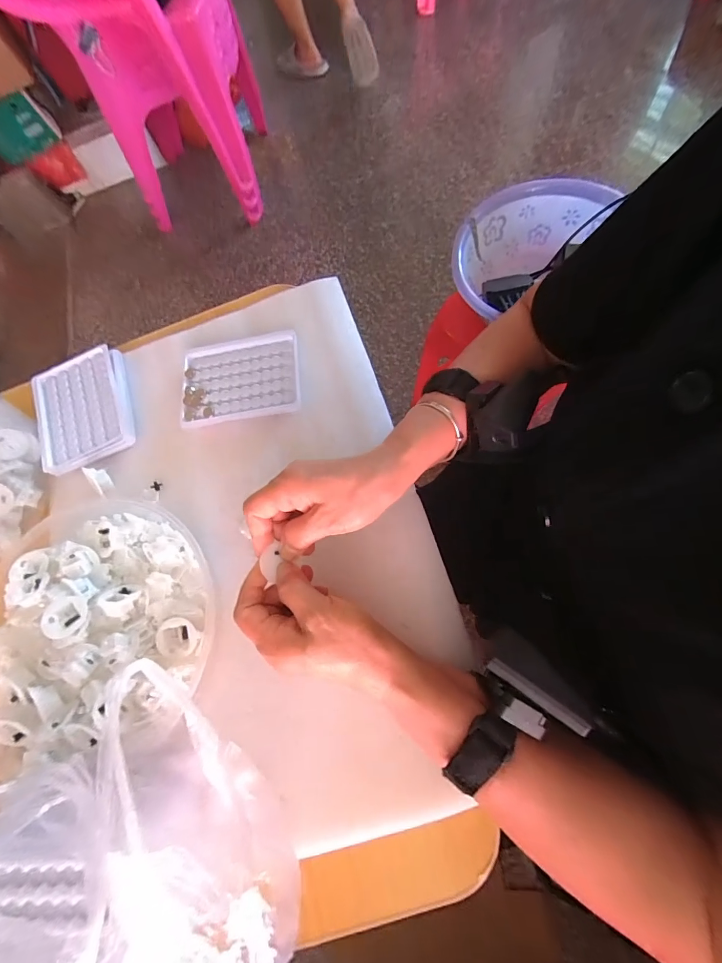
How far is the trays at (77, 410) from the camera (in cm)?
42.6
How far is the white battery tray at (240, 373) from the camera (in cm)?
41.1
